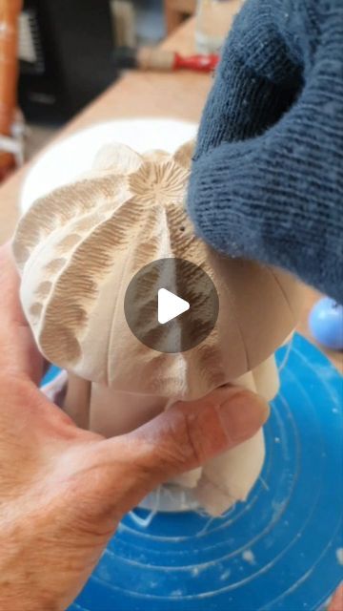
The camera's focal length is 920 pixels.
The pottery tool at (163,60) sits 77.4 cm from the camera.
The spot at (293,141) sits 31.4 cm from the camera.
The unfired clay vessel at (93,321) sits 38.8 cm from the camera.
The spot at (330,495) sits 51.6 cm from the camera.
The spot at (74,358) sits 40.5 cm from the camera.
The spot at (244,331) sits 39.2 cm from the camera.
